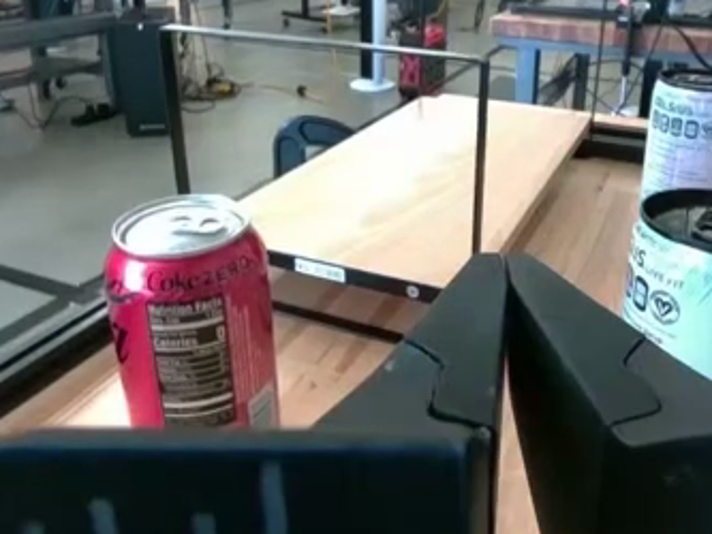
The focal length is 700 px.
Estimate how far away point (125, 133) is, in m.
3.53
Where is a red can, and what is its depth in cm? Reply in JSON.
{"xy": [193, 308], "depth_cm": 26.6}
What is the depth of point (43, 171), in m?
2.99
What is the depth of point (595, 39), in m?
1.75
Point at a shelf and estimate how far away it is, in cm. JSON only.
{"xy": [420, 182], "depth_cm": 55.5}
